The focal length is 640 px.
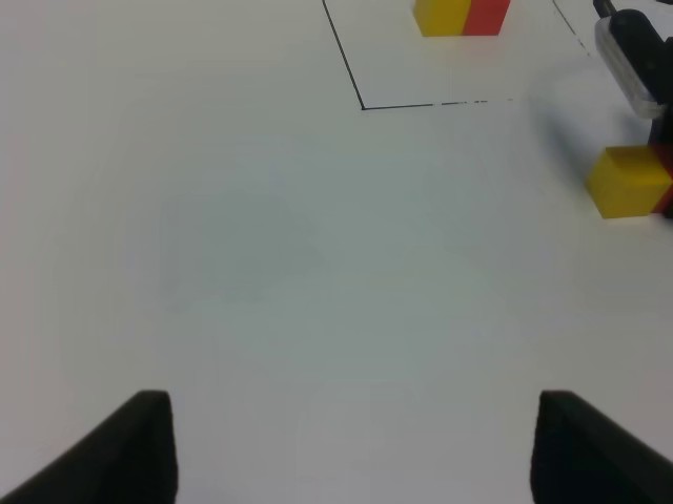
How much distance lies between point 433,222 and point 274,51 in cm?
21.5

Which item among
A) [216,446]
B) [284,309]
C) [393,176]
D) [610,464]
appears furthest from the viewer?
[393,176]

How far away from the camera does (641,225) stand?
1.537 feet

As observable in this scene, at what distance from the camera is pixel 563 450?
10.9 centimetres

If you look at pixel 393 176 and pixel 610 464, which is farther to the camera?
pixel 393 176

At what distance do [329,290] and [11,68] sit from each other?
1.018 ft

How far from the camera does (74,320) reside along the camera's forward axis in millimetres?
364

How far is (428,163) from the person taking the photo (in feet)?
1.578

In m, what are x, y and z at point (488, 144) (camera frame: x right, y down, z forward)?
(0.115, -0.088, 0.502)

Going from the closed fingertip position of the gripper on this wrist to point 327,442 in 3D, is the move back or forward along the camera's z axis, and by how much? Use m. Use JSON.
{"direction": "forward", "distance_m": 0.214}

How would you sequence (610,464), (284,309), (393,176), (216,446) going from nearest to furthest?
(610,464) < (216,446) < (284,309) < (393,176)

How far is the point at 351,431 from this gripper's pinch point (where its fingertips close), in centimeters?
22.9

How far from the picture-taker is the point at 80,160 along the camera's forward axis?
0.442 metres

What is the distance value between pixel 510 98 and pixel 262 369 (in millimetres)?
326

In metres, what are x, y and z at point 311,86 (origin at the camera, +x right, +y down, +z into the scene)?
(-0.025, -0.138, 0.521)

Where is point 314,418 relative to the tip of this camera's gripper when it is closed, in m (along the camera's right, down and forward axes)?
(-0.018, 0.058, 0.222)

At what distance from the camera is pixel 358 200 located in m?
0.450

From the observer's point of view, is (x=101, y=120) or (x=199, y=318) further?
(x=101, y=120)

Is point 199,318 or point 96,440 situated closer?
point 96,440

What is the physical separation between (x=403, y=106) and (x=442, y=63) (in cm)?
7.2

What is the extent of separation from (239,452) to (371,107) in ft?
0.977

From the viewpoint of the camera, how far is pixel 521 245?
0.442 metres

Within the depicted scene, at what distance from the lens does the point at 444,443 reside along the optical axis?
34.6cm

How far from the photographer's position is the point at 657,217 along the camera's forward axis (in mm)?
475

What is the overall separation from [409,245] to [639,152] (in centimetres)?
18.2

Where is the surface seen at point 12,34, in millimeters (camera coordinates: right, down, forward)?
(-266, -179, 518)

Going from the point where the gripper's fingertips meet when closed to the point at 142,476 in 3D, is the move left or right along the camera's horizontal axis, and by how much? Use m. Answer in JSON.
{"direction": "left", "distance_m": 0.036}
